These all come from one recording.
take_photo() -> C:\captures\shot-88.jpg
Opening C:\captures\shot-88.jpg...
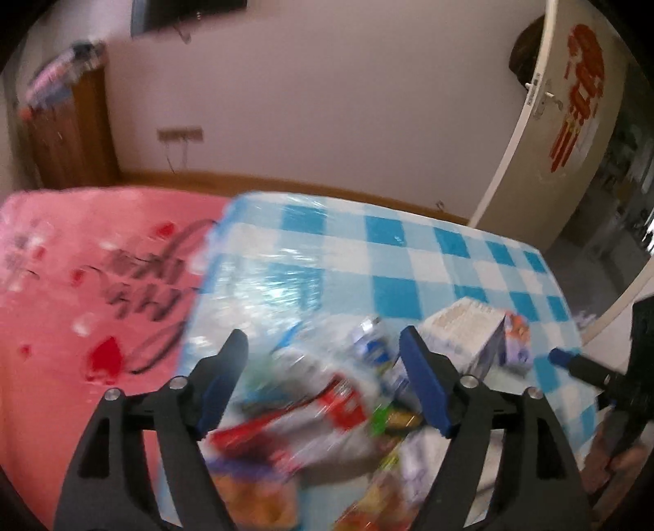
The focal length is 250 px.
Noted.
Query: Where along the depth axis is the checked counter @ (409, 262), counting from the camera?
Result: about 0.307 m
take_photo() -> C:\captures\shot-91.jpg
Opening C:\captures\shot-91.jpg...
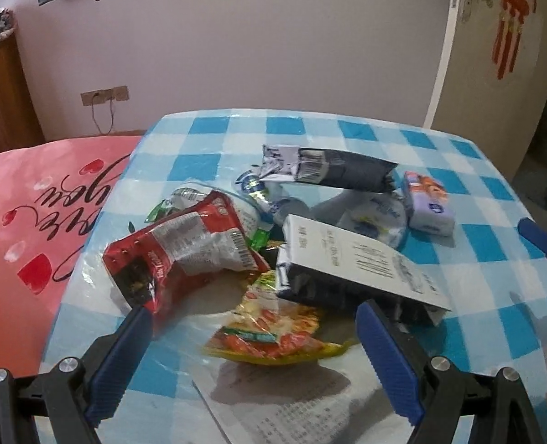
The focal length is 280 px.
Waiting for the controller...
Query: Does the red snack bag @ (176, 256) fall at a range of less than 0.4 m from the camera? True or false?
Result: true
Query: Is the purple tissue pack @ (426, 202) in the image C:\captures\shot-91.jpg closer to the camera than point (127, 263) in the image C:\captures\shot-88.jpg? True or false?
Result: true
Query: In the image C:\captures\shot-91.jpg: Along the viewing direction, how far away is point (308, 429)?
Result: about 0.122 m
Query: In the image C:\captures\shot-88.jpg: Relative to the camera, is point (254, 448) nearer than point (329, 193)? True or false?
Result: true
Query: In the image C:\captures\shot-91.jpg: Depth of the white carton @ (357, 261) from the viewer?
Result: about 0.166 m
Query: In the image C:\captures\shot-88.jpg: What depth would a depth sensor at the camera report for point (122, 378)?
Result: about 0.241 m
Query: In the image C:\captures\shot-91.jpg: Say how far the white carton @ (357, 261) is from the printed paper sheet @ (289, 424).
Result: about 0.106 m
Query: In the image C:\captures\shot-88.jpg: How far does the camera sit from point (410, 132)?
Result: about 1.086 m
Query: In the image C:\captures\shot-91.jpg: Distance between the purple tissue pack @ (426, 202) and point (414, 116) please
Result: about 1.368 m
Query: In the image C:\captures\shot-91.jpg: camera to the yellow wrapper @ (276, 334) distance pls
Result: about 0.147 m
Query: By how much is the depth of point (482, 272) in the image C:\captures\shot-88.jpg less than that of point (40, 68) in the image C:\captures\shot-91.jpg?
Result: 0.764 m
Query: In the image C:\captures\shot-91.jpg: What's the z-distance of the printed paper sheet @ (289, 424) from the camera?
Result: about 0.127 m
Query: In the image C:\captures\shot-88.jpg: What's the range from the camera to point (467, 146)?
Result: about 1.076 m
